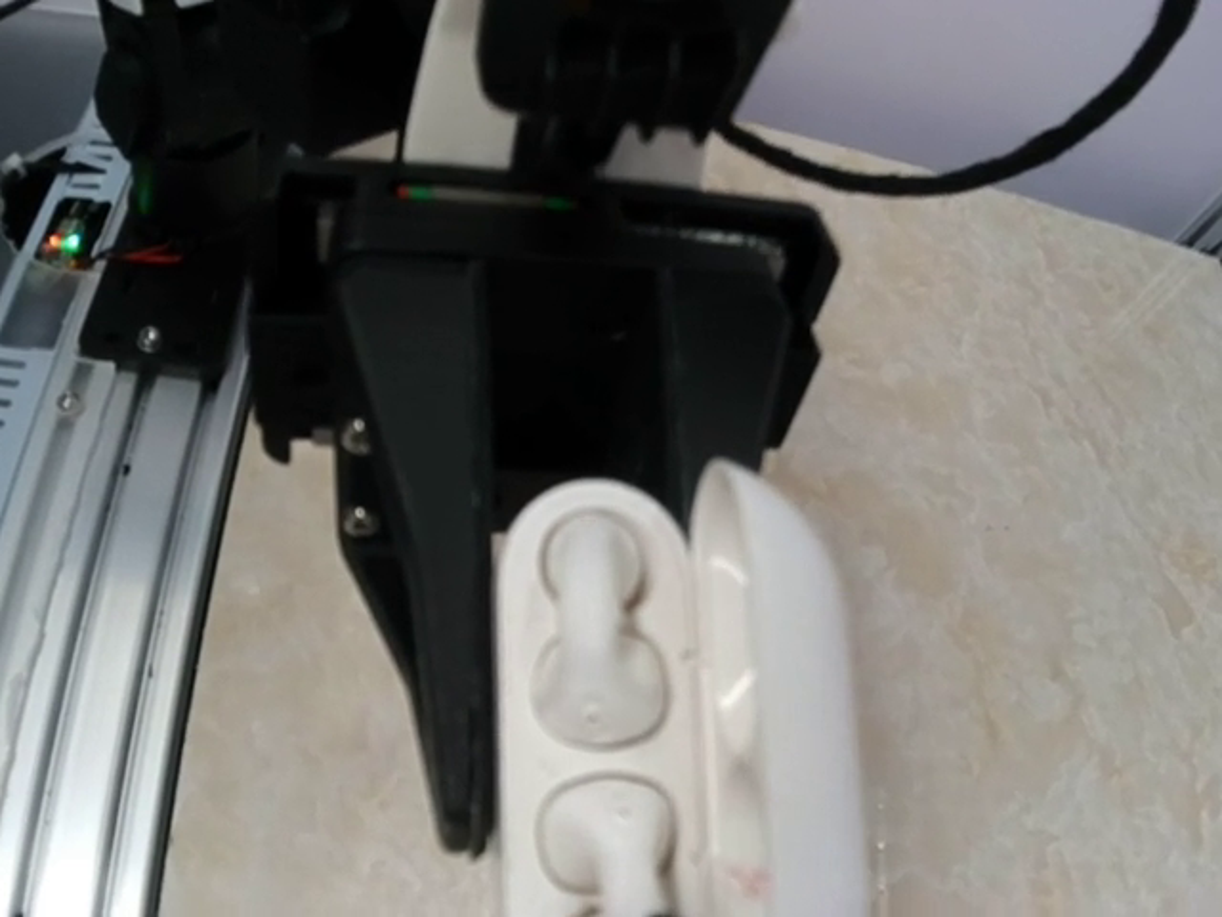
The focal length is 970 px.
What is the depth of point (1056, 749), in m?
0.44
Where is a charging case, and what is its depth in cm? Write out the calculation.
Position in the image: (749, 755)
Edges: (499, 692), (850, 688)
Size in the image = sqrt((850 - 499)^2 + (692 - 688)^2) = 351 px
Real size ≈ 3.9 cm
Depth = focal length * real size / size in the image = 970 * 3.9 / 351 = 10.8 cm
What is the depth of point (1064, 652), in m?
0.48
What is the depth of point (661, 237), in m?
0.15
